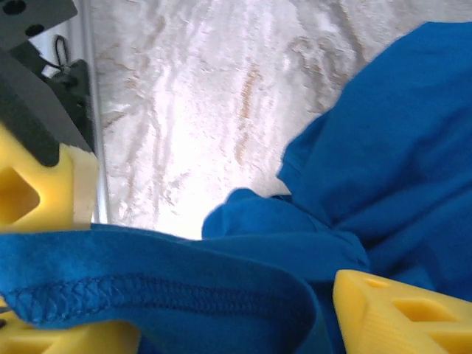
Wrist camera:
Measure how far the t-shirt at x=391, y=162 is from the gripper's fingertips. (in cm) Just the number.
18.0

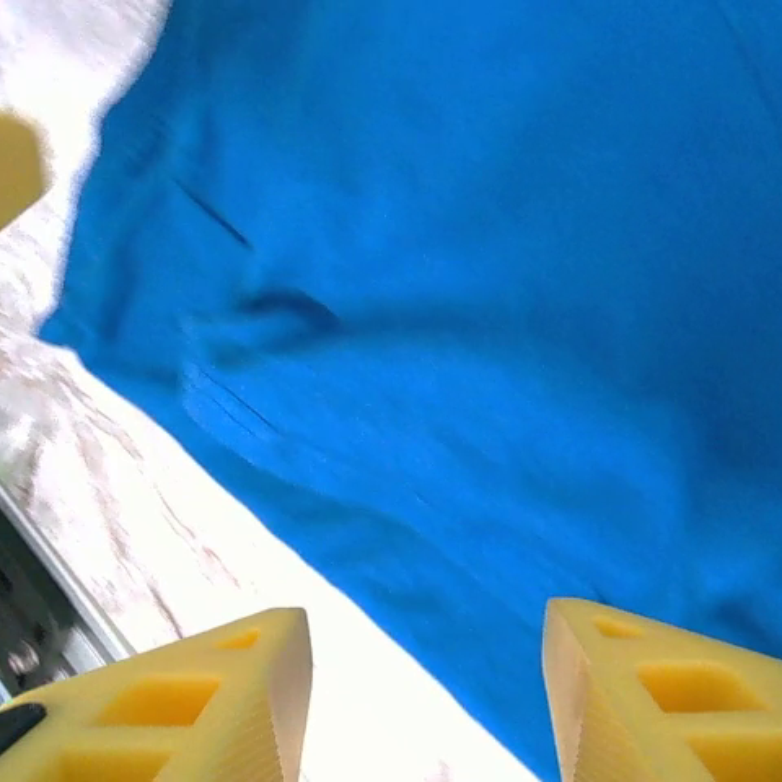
Measure how far the blue cloth at x=548, y=243 is from the gripper's fingertips. (in cm) Just the number.
9.9

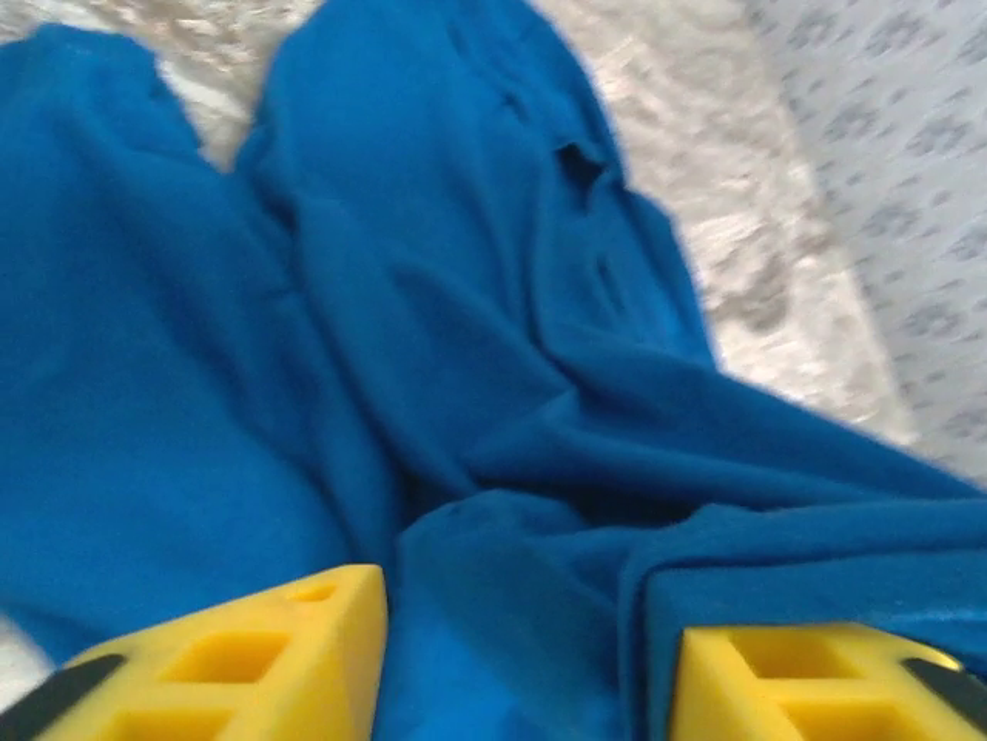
Measure how far the t-shirt at x=463, y=340 is from the gripper's fingertips. (in cm) Just the number.
18.4

